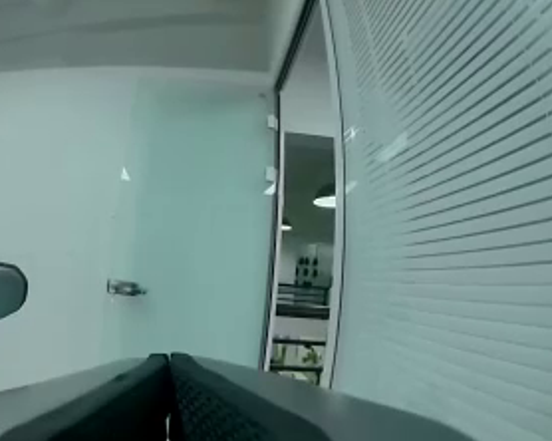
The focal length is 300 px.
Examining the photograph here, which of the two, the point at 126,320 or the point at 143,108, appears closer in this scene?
the point at 126,320

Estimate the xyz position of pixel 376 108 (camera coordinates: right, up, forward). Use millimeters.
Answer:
(255, 266, 738)

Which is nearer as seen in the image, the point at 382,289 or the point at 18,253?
the point at 382,289

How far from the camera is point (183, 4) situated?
215.6 cm

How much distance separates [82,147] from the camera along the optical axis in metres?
1.655

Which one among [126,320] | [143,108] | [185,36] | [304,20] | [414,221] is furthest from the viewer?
[185,36]

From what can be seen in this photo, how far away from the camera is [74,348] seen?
148.8cm

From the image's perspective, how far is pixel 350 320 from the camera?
0.748 m

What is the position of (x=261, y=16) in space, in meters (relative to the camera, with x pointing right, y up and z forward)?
(-0.023, 1.727, 2.307)

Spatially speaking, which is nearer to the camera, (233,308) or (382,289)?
(382,289)

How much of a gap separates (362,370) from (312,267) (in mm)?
1919

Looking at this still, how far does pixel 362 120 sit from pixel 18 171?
213.2 cm

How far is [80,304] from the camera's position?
1.527m

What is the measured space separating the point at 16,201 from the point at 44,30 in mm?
1704

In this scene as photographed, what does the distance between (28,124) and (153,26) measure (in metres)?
1.322

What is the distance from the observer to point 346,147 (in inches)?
34.09

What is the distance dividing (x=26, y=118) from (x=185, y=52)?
1357 millimetres

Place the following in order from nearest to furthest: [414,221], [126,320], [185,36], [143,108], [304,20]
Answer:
[414,221] < [304,20] < [126,320] < [143,108] < [185,36]

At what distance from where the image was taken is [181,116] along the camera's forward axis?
1806mm

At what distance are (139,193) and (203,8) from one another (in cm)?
176.1

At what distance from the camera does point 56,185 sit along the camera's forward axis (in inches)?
62.47

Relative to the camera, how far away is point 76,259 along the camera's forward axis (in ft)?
5.103

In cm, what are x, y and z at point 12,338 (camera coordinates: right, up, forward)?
(-166.3, -85.0, 140.0)
